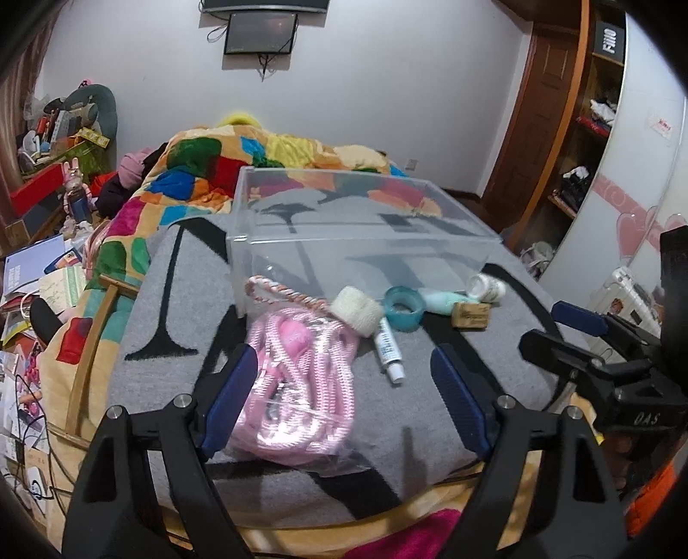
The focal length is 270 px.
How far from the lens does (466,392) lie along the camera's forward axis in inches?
2.97

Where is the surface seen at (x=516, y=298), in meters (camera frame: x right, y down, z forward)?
(0.218, 0.026, 0.284)

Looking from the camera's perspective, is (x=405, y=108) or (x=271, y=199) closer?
(x=271, y=199)

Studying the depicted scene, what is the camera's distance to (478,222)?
26.5 centimetres

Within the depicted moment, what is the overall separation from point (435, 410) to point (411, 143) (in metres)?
2.062

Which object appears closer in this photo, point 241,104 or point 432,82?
point 241,104

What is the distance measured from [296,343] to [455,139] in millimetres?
2301

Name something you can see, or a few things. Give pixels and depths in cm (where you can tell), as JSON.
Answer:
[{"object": "bagged pink cord", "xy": [297, 383]}, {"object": "beige bandage roll", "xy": [359, 309], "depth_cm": 18.1}, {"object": "white tube", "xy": [389, 351], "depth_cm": 18.6}]

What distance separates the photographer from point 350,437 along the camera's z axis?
0.143 metres

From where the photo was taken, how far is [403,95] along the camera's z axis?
4.970ft

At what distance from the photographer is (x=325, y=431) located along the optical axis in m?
0.123

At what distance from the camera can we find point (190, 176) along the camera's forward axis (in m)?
0.569

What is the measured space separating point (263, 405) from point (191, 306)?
0.121 m

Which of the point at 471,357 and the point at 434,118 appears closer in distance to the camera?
the point at 471,357

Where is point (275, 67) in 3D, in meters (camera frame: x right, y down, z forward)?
(-0.411, -1.267, 1.175)

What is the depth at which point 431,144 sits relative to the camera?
1859 millimetres

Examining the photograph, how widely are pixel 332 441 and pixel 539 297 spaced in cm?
34.1

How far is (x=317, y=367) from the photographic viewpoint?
0.513 feet
